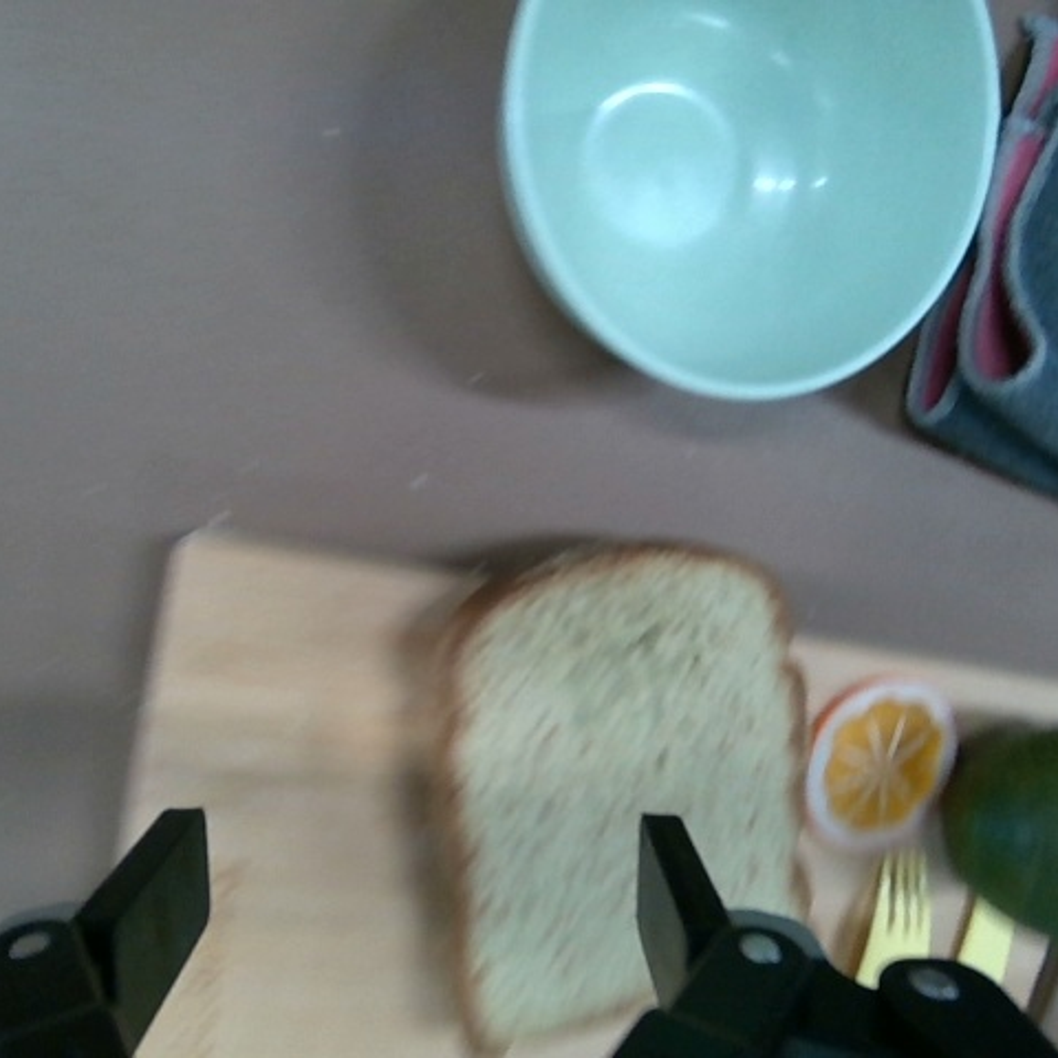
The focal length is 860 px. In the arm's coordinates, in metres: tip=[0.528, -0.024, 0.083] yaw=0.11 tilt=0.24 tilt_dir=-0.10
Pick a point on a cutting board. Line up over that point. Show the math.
Cutting board: at (287, 704)
Going straight down, the gripper lands at: (379, 705)
Error right in the picture ≈ -0.025 m
Error up in the picture ≈ 0.004 m
Picture right, in the arm's axes = (cos(yaw), sin(yaw)) = (cos(0.11), sin(0.11)) = (0.994, 0.110)
Picture up, in the arm's axes = (-sin(yaw), cos(yaw)) = (-0.110, 0.994)
Move = error right × picture right + error up × picture up = -0.025 × (0.994, 0.110) + 0.004 × (-0.110, 0.994) = (-0.025, 0.001) m
Target = tip + move = (0.528, -0.024) + (-0.025, 0.001) = (0.503, -0.023) m
Length of the move = √((-0.025)² + 0.001²) = 0.025 m
Lined up before moving (within 0.02 m)? 0.025 ≥ 0.02, so no
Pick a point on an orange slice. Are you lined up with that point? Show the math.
Orange slice: at (884, 737)
Going straight down, the gripper lands at: (379, 705)
Error right in the picture ≈ 0.161 m
Error up in the picture ≈ -0.026 m
Picture right, in the arm's axes = (cos(yaw), sin(yaw)) = (cos(0.11), sin(0.11)) = (0.994, 0.110)
Picture up, in the arm's axes = (-sin(yaw), cos(yaw)) = (-0.110, 0.994)
Move = error right × picture right + error up × picture up = 0.161 × (0.994, 0.110) + (-0.026) × (-0.110, 0.994) = (0.163, -0.008) m
Target = tip + move = (0.528, -0.024) + (0.163, -0.008) = (0.691, -0.032) m
Length of the move = √(0.163² + (-0.008)²) = 0.163 m
Lined up (within 0.02 m)? 0.163 ≥ 0.02, so no
